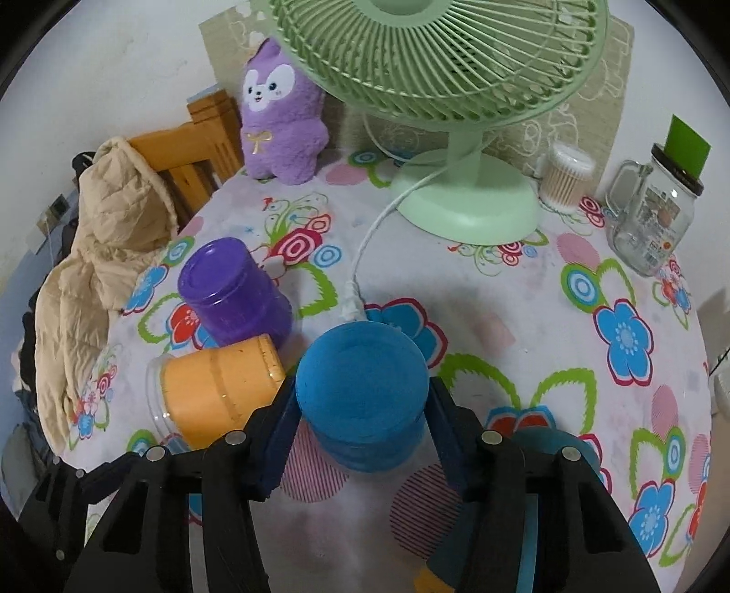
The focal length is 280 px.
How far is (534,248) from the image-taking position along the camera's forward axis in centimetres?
23.3

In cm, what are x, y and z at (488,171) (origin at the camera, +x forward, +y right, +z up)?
(27.0, 14.5, 16.2)

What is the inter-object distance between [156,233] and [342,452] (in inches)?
26.69

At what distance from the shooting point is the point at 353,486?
0.15m

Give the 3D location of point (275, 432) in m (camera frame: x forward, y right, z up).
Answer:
(0.079, -0.027, -0.037)

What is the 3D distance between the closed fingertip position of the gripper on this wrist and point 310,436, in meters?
0.07

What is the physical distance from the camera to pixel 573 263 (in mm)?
218

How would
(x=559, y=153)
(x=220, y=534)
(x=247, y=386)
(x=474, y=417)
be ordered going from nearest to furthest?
(x=220, y=534), (x=474, y=417), (x=247, y=386), (x=559, y=153)

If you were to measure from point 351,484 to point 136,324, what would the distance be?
0.938 feet

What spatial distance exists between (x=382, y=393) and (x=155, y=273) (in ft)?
1.10

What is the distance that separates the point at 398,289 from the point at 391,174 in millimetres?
183

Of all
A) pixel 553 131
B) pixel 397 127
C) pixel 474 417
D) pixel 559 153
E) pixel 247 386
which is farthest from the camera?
pixel 397 127

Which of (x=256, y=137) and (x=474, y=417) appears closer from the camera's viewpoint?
(x=474, y=417)

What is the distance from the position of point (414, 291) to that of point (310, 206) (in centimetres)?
16.7

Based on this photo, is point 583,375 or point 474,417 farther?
point 583,375

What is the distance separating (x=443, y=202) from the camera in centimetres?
24.9

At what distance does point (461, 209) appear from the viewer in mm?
242

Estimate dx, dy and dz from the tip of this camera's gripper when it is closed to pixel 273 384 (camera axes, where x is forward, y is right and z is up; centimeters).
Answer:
(1.5, -5.0, -0.3)

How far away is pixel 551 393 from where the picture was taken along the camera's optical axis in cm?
16.2

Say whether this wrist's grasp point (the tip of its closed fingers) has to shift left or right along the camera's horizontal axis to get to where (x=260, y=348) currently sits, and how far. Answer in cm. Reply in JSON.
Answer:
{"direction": "left", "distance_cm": 5.9}

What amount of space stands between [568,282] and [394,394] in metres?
0.22

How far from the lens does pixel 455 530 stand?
0.11 m

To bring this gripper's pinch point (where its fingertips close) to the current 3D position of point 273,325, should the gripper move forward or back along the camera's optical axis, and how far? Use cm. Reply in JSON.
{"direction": "forward", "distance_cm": 5.7}

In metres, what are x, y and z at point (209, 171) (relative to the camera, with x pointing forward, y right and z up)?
(0.482, -0.328, 0.301)

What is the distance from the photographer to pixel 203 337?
22.3 centimetres

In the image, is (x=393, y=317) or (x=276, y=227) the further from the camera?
(x=276, y=227)

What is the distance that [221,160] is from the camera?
1.300 feet
